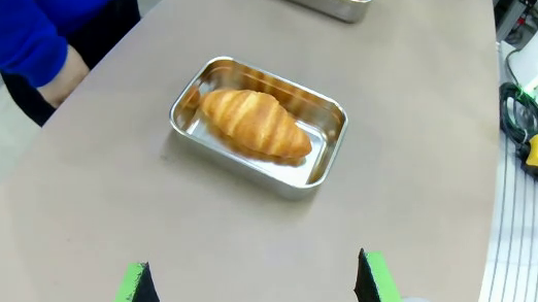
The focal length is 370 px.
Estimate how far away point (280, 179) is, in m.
0.393
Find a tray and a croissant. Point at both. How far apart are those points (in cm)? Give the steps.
Tray: at (320, 115), depth ≈ 45.2 cm
Croissant: at (250, 115), depth ≈ 42.8 cm
Offset in the image plane ≈ 8.5 cm
Depth offset = 45.2 - 42.8 = 2.4 cm
Straight-line distance = sqrt(offset in the image plane^2 + depth offset^2) = sqrt(8.5^2 + 2.4^2) = 8.8 cm
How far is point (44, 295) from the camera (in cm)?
34.0
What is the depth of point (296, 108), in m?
0.461
